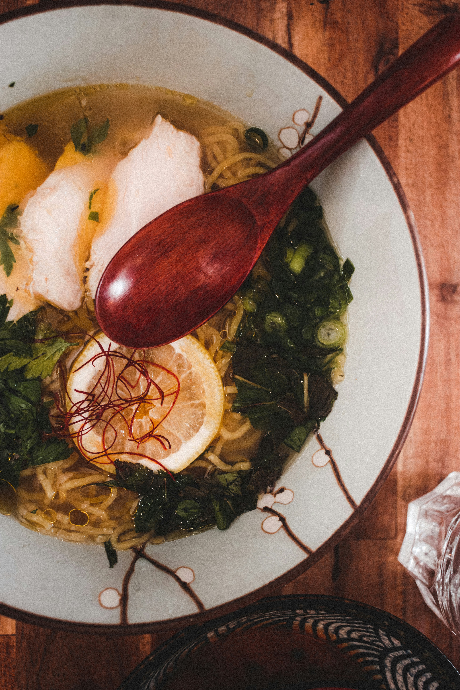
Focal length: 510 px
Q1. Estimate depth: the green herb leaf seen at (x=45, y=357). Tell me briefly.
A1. The green herb leaf seen at (x=45, y=357) sits about 19 centimetres away.

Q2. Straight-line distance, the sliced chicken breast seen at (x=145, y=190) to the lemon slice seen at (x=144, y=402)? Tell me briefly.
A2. I'd say 8 centimetres.

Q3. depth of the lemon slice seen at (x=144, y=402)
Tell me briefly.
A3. Somewhere near 20 centimetres.

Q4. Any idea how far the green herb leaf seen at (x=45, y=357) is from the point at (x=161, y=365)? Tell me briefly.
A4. roughly 4 centimetres

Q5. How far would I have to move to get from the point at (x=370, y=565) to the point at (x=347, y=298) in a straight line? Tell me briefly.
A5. Best guess: 10 centimetres.

